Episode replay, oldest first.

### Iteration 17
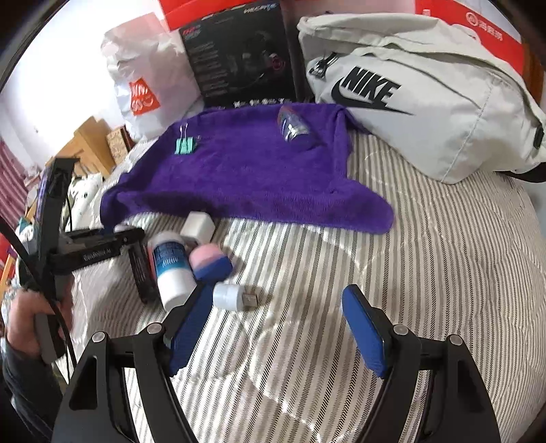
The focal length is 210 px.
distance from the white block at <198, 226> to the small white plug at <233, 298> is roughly 8.1 centimetres

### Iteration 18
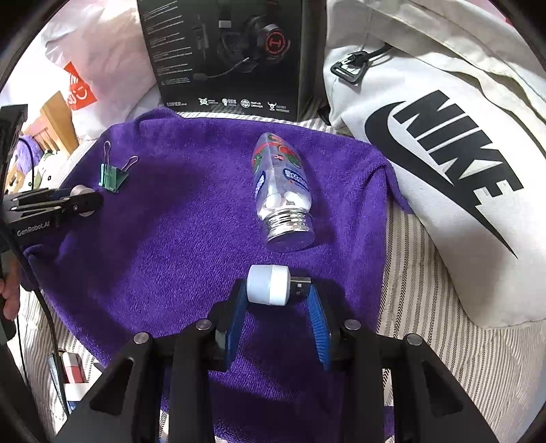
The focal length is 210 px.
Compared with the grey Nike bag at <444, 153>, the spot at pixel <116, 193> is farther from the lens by 7.7 centimetres.
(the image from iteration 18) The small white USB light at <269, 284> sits 10.7 centimetres from the camera.

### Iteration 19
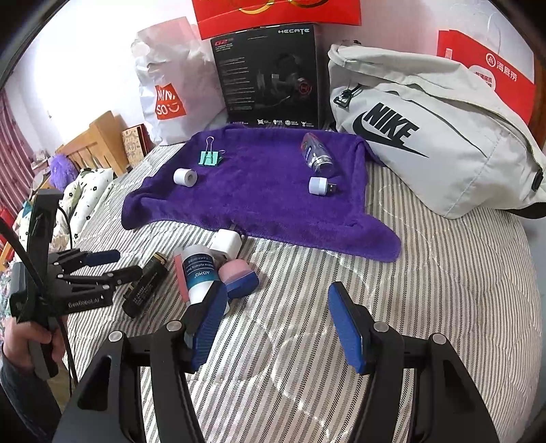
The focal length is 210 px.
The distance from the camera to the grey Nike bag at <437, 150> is 18.6 centimetres.
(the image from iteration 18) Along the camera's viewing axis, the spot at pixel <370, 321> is 8.7 centimetres out.

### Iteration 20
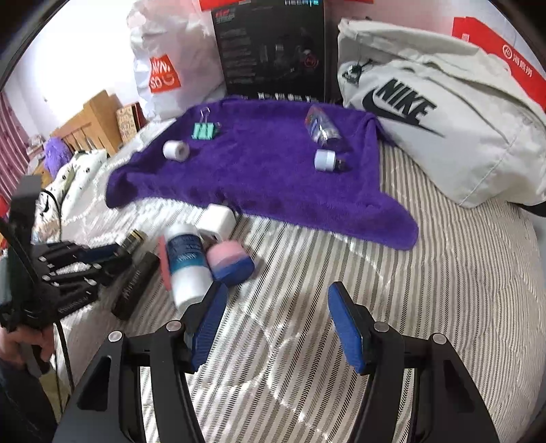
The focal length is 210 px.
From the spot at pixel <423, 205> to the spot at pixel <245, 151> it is 23.9 centimetres.
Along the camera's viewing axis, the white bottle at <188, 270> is 14.8 centimetres out.
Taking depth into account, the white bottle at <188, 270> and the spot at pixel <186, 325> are 8.1 centimetres apart.
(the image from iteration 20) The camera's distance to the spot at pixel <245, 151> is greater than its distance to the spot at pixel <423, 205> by 6.9 centimetres.
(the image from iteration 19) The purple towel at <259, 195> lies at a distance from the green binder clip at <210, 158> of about 13.6 centimetres.
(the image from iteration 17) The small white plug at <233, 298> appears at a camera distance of 15.2 centimetres.
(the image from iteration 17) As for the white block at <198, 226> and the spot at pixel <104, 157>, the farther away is the spot at pixel <104, 157>.
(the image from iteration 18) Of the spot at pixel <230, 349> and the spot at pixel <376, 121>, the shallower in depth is the spot at pixel <230, 349>.
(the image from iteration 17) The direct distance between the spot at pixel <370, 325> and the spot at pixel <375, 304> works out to 8.6 centimetres.
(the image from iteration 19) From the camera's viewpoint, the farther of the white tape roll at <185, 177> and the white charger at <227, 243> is the white tape roll.
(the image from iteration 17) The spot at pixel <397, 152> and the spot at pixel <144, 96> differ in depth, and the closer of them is the spot at pixel <397, 152>.
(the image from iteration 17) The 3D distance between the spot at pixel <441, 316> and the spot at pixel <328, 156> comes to 21.8 centimetres.
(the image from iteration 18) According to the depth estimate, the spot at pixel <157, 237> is 14.5 centimetres from the camera.
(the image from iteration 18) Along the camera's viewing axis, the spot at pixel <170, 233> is 14.7 centimetres out.
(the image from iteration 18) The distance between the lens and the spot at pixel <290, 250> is 13.5 centimetres.
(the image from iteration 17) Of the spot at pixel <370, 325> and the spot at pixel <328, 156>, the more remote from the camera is the spot at pixel <328, 156>.
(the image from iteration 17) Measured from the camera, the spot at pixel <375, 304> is 14.7 centimetres away.
